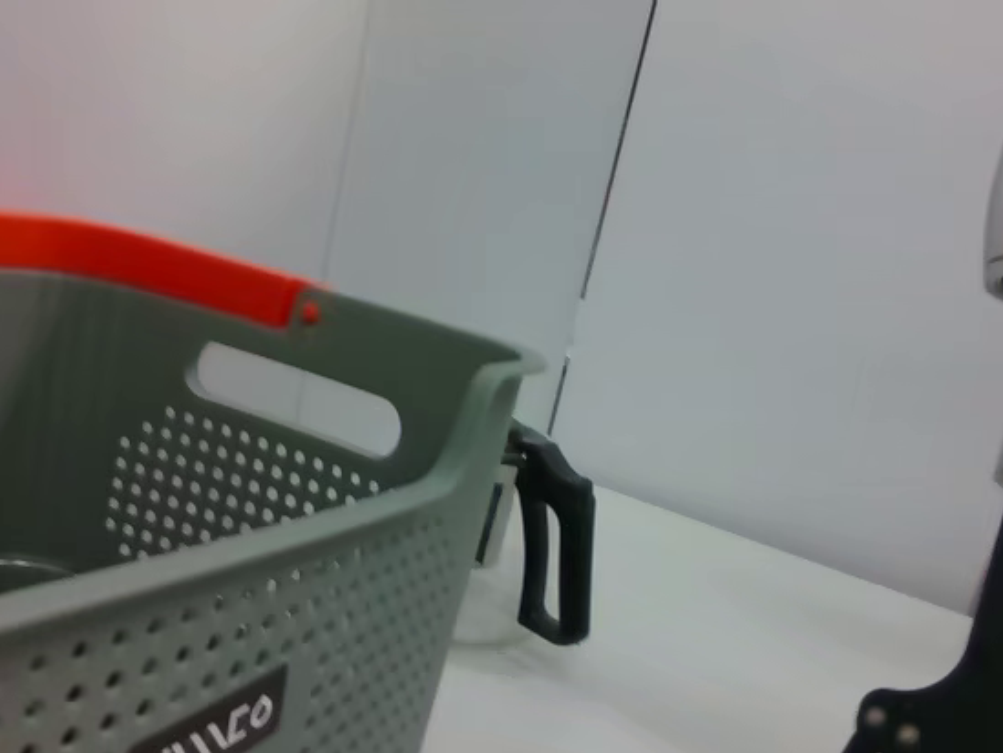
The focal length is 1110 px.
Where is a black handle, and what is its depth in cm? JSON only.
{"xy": [549, 483], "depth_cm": 58.9}
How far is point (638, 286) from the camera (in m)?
1.002
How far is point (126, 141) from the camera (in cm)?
53.8
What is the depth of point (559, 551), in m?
0.609
